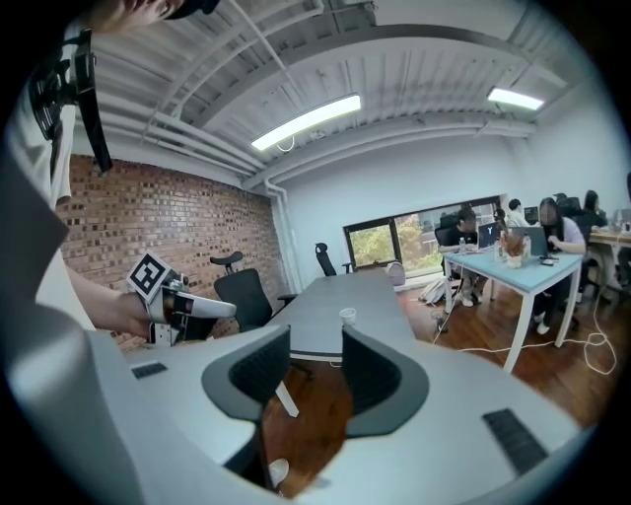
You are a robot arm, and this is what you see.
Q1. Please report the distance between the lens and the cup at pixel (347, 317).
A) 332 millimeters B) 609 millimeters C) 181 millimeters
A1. B)

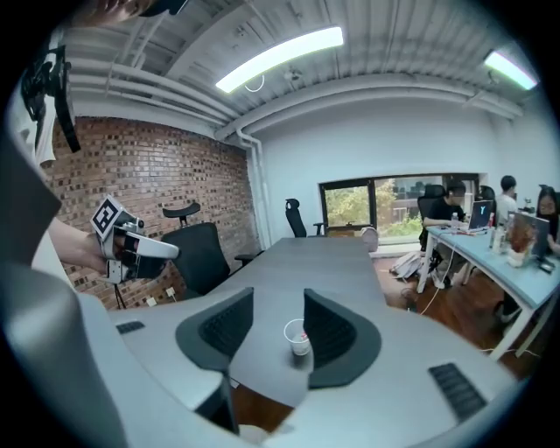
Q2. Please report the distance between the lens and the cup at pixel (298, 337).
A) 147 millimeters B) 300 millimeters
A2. B)

